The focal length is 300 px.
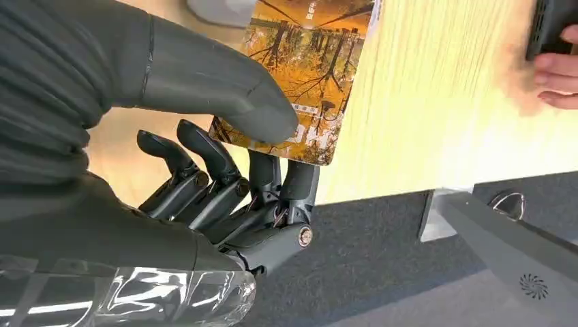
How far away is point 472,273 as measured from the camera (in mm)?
1956

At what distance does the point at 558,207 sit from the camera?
7.022 ft

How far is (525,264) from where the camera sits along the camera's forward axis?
1115 millimetres

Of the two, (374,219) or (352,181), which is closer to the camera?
(352,181)

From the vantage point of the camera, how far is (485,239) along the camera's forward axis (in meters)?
1.271

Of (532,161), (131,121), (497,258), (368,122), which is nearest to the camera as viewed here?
(131,121)

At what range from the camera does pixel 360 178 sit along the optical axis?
0.874ft

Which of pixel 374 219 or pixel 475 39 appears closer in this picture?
pixel 475 39

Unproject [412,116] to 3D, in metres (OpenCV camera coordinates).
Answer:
(0.112, -0.044, 0.267)

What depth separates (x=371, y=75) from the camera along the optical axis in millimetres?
237

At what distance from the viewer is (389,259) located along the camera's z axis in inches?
61.02

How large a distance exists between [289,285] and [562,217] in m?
2.286

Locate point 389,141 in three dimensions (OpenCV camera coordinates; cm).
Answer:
(9.0, -2.2, 26.6)

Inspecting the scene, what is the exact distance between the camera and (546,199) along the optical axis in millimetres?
2026

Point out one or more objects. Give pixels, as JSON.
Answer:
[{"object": "card", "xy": [299, 75]}]

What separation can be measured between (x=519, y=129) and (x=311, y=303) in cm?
128.1

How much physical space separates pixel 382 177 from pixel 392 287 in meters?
1.595

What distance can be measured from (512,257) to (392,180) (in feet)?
4.028
